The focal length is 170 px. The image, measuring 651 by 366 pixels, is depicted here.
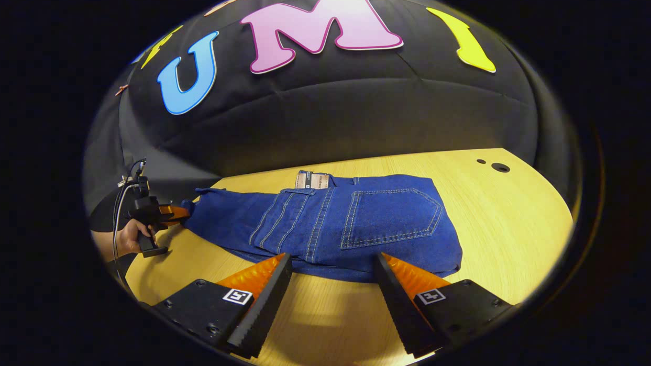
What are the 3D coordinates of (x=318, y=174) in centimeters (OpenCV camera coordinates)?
(-1.5, -2.1, 35.0)

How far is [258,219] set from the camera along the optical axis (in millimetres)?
270

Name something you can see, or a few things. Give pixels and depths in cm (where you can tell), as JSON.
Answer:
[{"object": "table", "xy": [505, 239]}, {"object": "waist", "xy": [359, 223], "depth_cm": 21.3}, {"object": "jeans", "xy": [328, 223], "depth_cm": 22.4}]

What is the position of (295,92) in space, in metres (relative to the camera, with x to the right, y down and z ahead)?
(-0.073, -0.247, 0.346)

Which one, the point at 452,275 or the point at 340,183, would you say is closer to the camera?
the point at 452,275

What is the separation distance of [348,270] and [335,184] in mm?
193

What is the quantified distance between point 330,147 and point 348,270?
0.37 metres

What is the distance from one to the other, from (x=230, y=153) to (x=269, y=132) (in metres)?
0.20

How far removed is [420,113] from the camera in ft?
1.08

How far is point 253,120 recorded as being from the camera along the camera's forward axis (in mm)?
411

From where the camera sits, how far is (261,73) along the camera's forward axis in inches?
12.01

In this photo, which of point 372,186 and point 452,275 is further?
point 372,186

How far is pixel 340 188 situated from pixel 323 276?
0.572ft

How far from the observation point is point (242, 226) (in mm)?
269

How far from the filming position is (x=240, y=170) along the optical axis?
572 mm

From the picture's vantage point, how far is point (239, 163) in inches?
21.66

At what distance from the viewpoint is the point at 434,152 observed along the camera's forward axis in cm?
39.5

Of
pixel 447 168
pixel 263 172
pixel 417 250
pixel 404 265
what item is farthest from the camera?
pixel 263 172
